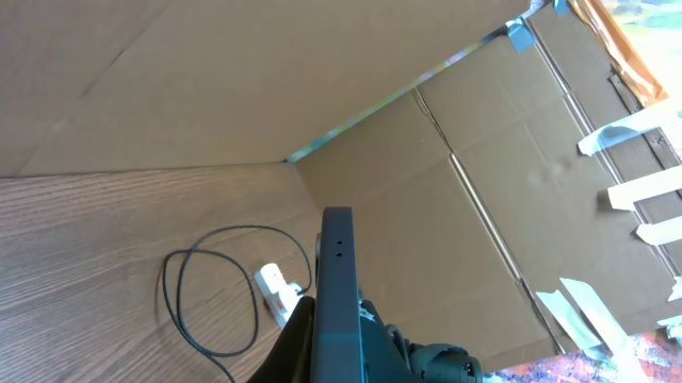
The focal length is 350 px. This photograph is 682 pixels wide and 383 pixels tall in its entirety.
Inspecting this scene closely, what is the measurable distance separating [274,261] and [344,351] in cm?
77.3

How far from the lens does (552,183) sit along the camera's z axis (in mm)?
866

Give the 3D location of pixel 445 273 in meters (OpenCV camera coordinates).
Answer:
(0.294, 0.233, 0.981)

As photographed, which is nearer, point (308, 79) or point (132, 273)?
point (132, 273)

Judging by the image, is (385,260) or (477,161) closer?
(477,161)

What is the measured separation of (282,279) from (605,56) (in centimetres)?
91.5

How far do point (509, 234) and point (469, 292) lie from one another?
195 mm

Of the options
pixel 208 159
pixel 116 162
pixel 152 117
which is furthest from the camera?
pixel 208 159

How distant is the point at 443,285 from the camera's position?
3.234 feet

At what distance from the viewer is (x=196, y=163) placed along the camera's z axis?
2.375ft

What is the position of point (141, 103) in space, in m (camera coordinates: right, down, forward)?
(-0.262, -0.115, 0.448)

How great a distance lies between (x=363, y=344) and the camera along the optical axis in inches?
2.66

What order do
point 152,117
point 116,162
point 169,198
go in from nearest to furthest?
point 152,117, point 116,162, point 169,198

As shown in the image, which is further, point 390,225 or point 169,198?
point 390,225

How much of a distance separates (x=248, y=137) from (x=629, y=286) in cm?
95.5

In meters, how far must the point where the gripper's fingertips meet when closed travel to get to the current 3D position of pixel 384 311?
1.031

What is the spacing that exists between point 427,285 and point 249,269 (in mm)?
531

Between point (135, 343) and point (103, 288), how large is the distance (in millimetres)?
87

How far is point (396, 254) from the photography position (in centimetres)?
103.1

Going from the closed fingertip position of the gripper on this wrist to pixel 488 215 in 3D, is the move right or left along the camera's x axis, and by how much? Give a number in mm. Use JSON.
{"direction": "right", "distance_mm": 394}

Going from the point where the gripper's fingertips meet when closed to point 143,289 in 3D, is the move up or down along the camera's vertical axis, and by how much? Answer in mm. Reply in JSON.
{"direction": "down", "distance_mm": 115}

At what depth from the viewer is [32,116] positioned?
1.227 feet

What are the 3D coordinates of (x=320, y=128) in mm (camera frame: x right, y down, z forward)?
(-59, -173, 937)

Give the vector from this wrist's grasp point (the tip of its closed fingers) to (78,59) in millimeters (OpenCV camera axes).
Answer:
(-258, -164, 240)

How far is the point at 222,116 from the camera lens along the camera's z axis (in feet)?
1.938

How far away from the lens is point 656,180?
2.560 feet

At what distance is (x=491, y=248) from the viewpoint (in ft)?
3.050
